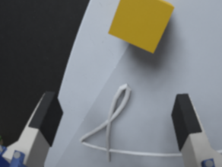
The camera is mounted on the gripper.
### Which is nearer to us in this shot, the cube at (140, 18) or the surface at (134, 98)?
the cube at (140, 18)

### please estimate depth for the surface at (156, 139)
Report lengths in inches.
7.6 in

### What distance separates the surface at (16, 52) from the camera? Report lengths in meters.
1.260 m

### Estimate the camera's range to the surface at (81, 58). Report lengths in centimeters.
16.2 cm

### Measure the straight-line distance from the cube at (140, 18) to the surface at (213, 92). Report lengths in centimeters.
10.7 cm

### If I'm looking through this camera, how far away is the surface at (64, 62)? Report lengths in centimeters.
114.9 cm

